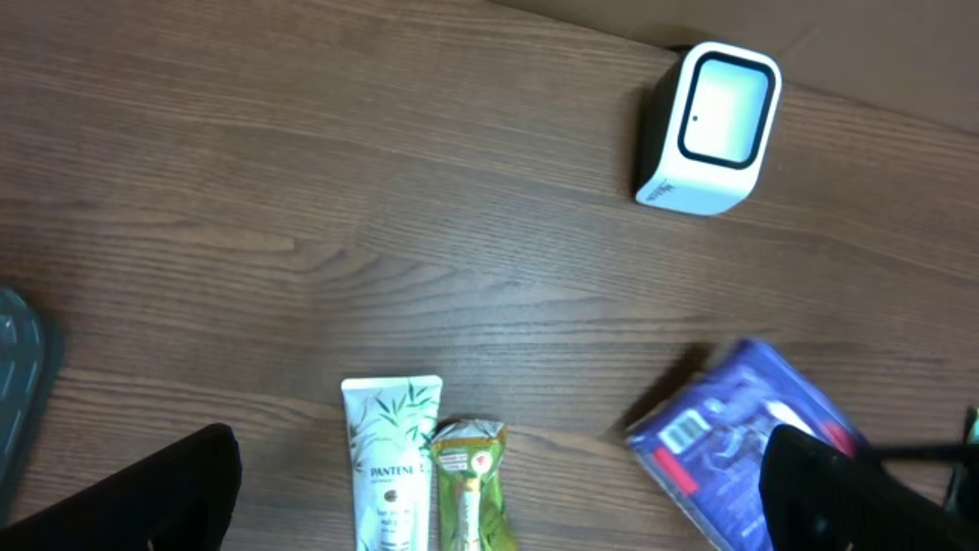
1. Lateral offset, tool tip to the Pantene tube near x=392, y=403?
left by 7.6 cm
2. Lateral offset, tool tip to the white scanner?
right by 17.8 cm
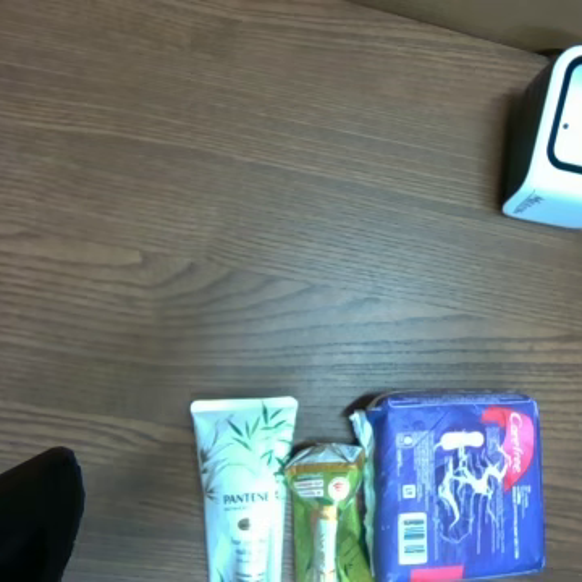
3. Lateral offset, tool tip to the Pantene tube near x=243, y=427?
left by 7.6 cm
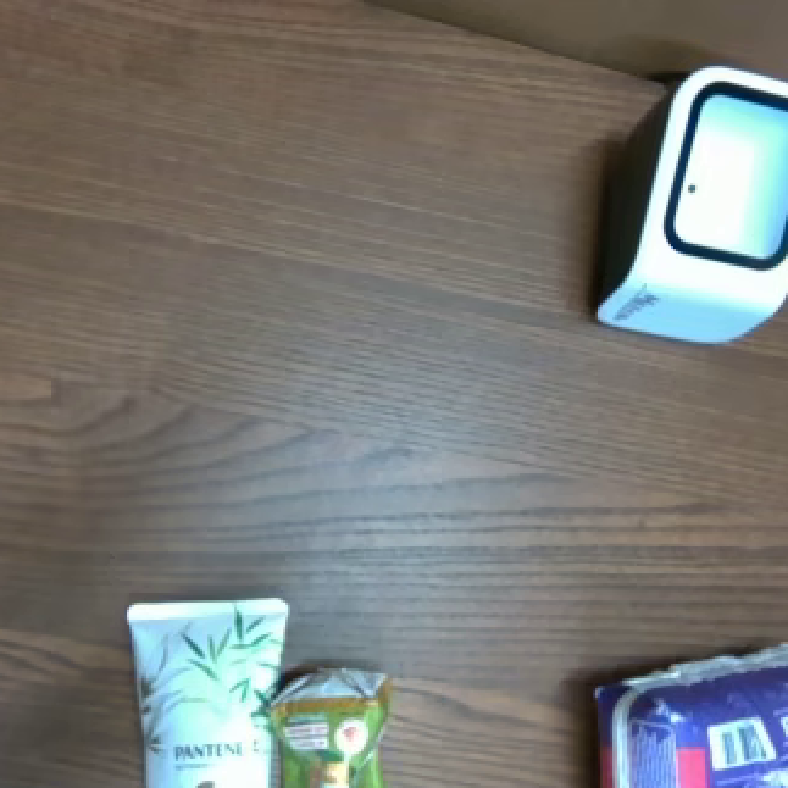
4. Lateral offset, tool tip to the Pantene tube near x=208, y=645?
left by 7.6 cm
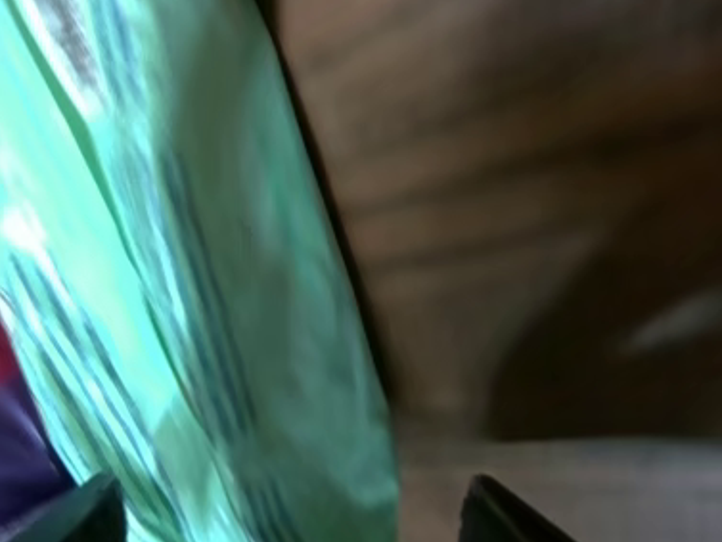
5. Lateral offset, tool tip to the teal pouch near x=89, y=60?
left by 2.5 cm
